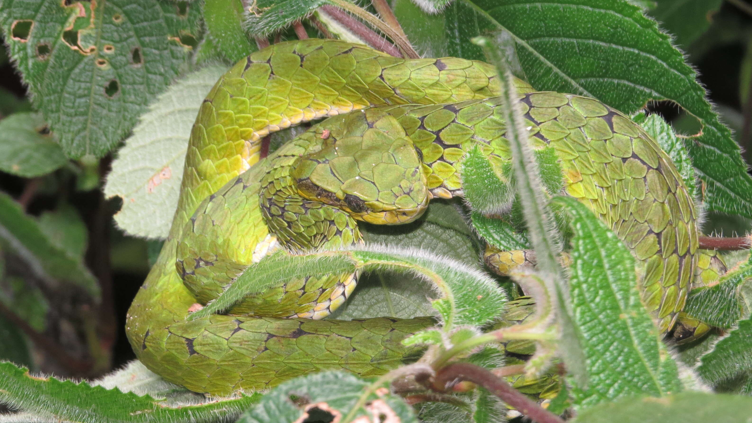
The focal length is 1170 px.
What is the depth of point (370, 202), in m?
0.355
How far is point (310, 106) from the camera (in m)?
0.381
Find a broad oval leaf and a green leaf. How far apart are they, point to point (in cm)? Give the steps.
Broad oval leaf: pixel (596, 55), depth ≈ 36.5 cm
Green leaf: pixel (429, 267), depth ≈ 29.4 cm
Offset across the image ≈ 7.7 cm
Depth offset = 36.5 - 29.4 = 7.1 cm
Total distance = √(offset across the image² + depth offset²) = √(7.7² + 7.1²) = 10.5 cm
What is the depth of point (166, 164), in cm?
39.2
